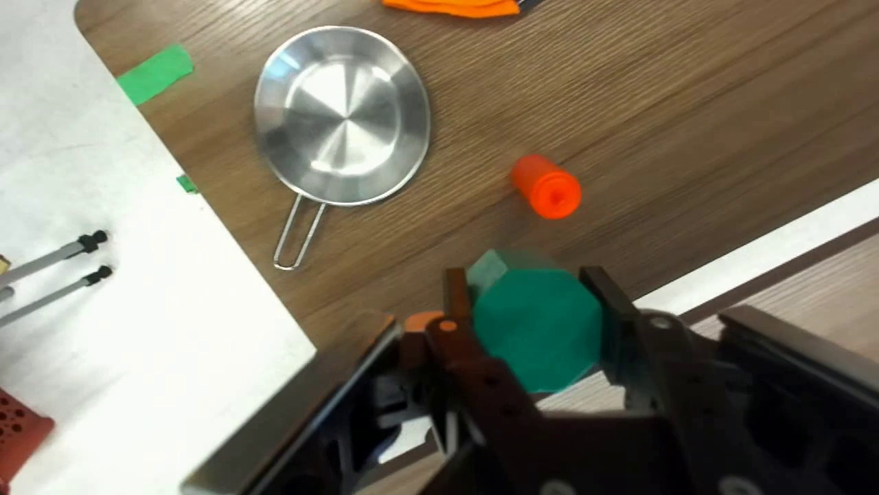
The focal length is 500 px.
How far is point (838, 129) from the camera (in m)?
0.441
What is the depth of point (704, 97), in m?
0.429
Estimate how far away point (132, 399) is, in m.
1.260
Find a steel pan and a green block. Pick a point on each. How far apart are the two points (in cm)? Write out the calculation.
Steel pan: at (340, 100), depth ~ 40.8 cm
Green block: at (535, 306), depth ~ 15.3 cm
Gap in the image plane ~ 17.6 cm
Depth gap = 40.8 - 15.3 = 25.5 cm
Total distance = sqrt(gap in the image plane**2 + depth gap**2) = sqrt(17.6**2 + 25.5**2) = 31.0 cm
